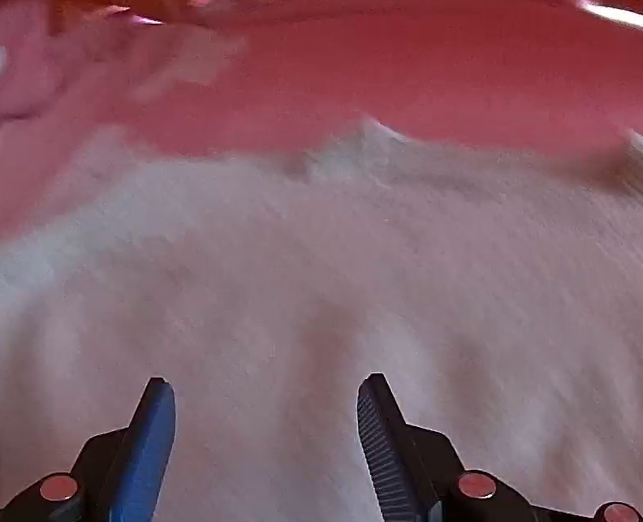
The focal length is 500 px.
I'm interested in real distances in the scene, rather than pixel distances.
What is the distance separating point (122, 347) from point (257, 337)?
0.065 m

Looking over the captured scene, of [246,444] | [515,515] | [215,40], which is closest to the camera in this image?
[515,515]

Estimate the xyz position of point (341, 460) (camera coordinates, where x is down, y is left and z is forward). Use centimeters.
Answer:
(6.7, -0.8, 16.1)

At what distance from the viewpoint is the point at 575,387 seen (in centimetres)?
15.5

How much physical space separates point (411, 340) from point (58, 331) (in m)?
0.169

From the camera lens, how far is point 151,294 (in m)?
0.228

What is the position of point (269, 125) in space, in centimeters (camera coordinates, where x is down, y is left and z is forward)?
(-9.2, 3.4, 33.3)

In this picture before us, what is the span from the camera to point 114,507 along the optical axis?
2.75 inches

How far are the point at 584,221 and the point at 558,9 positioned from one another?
0.868 ft

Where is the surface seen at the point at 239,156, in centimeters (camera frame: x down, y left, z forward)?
(-6.1, 4.7, 28.6)

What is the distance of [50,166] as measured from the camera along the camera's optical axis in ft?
1.246

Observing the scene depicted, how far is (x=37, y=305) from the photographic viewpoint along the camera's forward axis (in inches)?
9.44

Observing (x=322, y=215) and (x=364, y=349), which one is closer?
(x=364, y=349)

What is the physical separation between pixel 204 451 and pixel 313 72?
0.289 m

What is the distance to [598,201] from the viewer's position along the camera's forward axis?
0.667ft

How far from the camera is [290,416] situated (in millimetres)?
175

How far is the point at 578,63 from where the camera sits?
30.2 cm

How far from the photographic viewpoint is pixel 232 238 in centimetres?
24.0

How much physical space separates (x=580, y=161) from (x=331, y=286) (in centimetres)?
13.9

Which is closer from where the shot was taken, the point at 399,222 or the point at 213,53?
the point at 399,222

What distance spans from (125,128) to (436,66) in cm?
25.2

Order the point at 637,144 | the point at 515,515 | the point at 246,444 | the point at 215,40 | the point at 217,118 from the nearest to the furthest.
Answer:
the point at 515,515 < the point at 246,444 < the point at 637,144 < the point at 217,118 < the point at 215,40

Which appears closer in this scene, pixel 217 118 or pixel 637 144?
pixel 637 144
